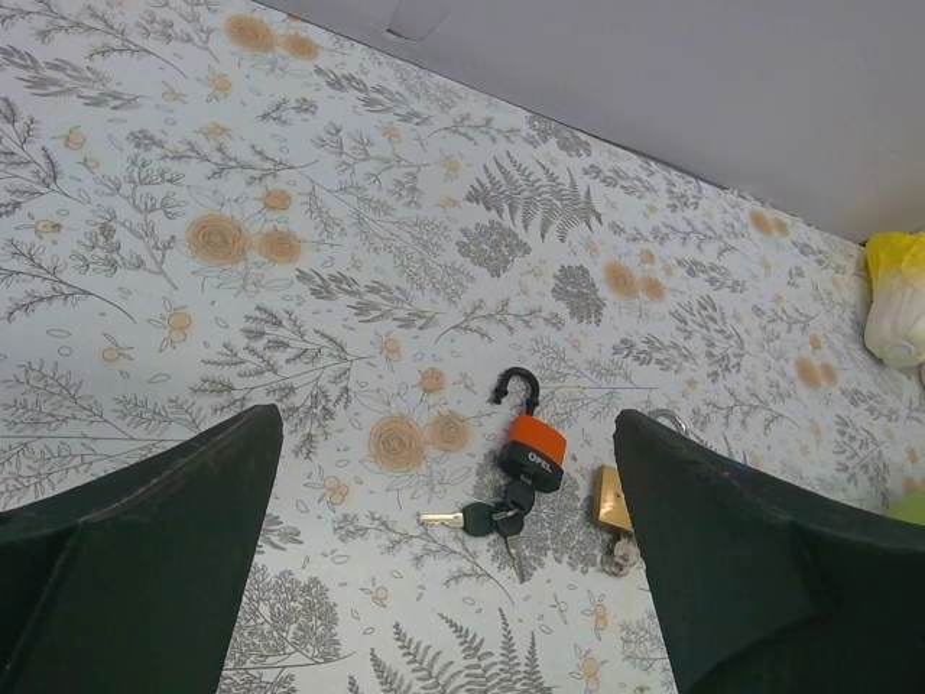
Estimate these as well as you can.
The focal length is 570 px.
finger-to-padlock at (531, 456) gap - 255 millimeters
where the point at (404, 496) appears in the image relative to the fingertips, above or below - below
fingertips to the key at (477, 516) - 248 millimeters
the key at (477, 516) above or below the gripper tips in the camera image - below
